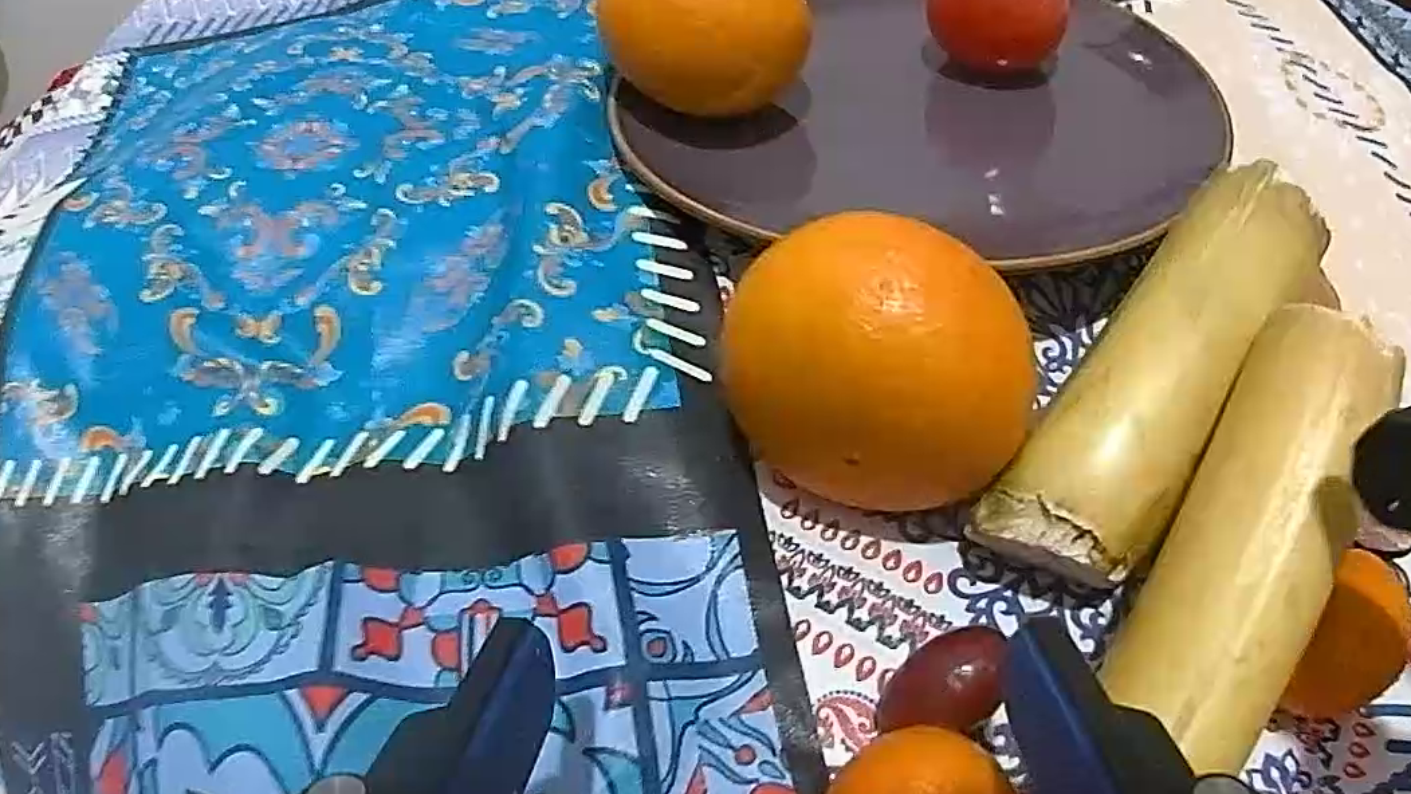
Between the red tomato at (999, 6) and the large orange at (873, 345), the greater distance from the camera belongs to the red tomato.
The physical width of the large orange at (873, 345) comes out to 0.060 m.
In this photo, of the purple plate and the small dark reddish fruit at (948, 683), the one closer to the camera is the small dark reddish fruit.
